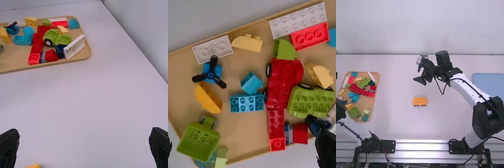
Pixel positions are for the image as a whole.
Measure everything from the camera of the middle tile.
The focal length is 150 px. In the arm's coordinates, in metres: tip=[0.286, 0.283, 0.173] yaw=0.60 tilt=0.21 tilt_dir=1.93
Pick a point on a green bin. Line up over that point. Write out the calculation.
Green bin: pixel (198, 141)
Where the gripper would land: (237, 75)
Error right in the picture ~ -0.080 m
Error up in the picture ~ -0.131 m
Picture right, in the arm's axes = (cos(yaw), sin(yaw)) = (cos(0.60), sin(0.60)) = (0.825, 0.565)
Picture up, in the arm's axes = (-sin(yaw), cos(yaw)) = (-0.565, 0.825)
Move = error right * picture right + error up * picture up = -0.080 * (0.825, 0.565) + (-0.131) * (-0.565, 0.825) = (0.008, -0.153) m
New position = tip + move = (0.286, 0.283) + (0.008, -0.153) = (0.294, 0.130) m
Length of the move = sqrt(0.008**2 + (-0.153)**2) = 0.153 m
Lined up before the move (within 0.02 m)? 0.153 >= 0.02, so no
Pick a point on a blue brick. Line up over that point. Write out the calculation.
Blue brick: pixel (246, 103)
Where the gripper would land: (237, 75)
Error right in the picture ~ 0.017 m
Error up in the picture ~ -0.050 m
Picture right, in the arm's axes = (cos(yaw), sin(yaw)) = (cos(0.60), sin(0.60)) = (0.825, 0.565)
Picture up, in the arm's axes = (-sin(yaw), cos(yaw)) = (-0.565, 0.825)
Move = error right * picture right + error up * picture up = 0.017 * (0.825, 0.565) + (-0.050) * (-0.565, 0.825) = (0.042, -0.032) m
New position = tip + move = (0.286, 0.283) + (0.042, -0.032) = (0.328, 0.251) m
Length of the move = sqrt(0.042**2 + (-0.032)**2) = 0.053 m
Lined up before the move (within 0.02 m)? 0.053 >= 0.02, so no
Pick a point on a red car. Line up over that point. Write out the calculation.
Red car: pixel (283, 82)
Where the gripper would land: (237, 75)
Error right in the picture ~ 0.082 m
Error up in the picture ~ -0.010 m
Picture right, in the arm's axes = (cos(yaw), sin(yaw)) = (cos(0.60), sin(0.60)) = (0.825, 0.565)
Picture up, in the arm's axes = (-sin(yaw), cos(yaw)) = (-0.565, 0.825)
Move = error right * picture right + error up * picture up = 0.082 * (0.825, 0.565) + (-0.010) * (-0.565, 0.825) = (0.073, 0.038) m
New position = tip + move = (0.286, 0.283) + (0.073, 0.038) = (0.359, 0.321) m
Length of the move = sqrt(0.073**2 + 0.038**2) = 0.082 m
Lined up before the move (within 0.02 m)? 0.082 >= 0.02, so no
